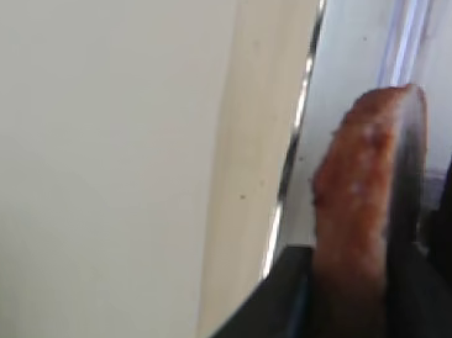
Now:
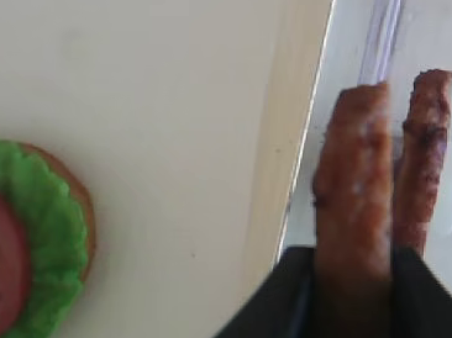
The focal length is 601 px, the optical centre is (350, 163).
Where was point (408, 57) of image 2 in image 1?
[446, 50]
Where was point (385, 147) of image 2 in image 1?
moved
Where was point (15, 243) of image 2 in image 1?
out of view
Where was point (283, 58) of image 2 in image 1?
[249, 49]
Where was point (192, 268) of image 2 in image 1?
out of view
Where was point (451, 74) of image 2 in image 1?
out of view
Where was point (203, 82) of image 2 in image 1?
[120, 85]
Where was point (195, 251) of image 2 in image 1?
out of view
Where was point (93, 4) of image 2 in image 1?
out of view
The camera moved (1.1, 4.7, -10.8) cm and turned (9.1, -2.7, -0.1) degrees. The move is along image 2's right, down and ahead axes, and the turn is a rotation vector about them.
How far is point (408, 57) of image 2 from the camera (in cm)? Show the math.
Same point in image 1: (446, 50)
Lens distortion: small
Without the rotation = (446, 50) rotated by (-9.1, 2.7, 0.1) degrees = (474, 146)
Disparity in y = 146 − 57 = 89 px
Pixels from centre = 146 − 163 = -17 px
Depth = (focal length × move down − pixels from centre × move ahead) / disparity = (601 × 4.7 − (-17) × (-10.8)) / 89 = (2824.7 − 183.6) / 89 = 2641.1 / 89 = 29.7 cm
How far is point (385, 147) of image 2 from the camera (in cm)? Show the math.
Same point in image 1: it moved, so can't triangulate
Depth ≈ 11.2 cm
